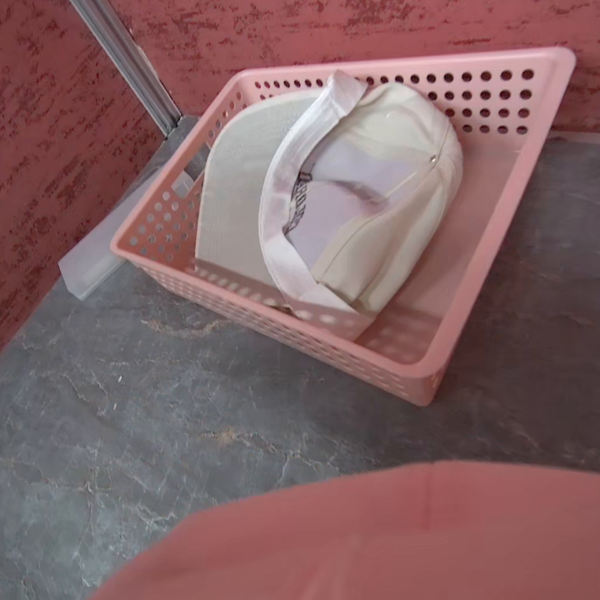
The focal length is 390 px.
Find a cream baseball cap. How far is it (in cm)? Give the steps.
Location: (333, 170)
Endpoints: (270, 291), (377, 87)
Size in the image = sqrt((377 - 270)^2 + (291 - 87)^2) = 230 px
Physical size: about 19.7 cm
Depth = focal length * physical size / size in the image = 390 * 19.7 / 230 = 33.4 cm
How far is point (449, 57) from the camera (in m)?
0.32
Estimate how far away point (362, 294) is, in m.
0.29
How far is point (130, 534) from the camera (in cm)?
33.0
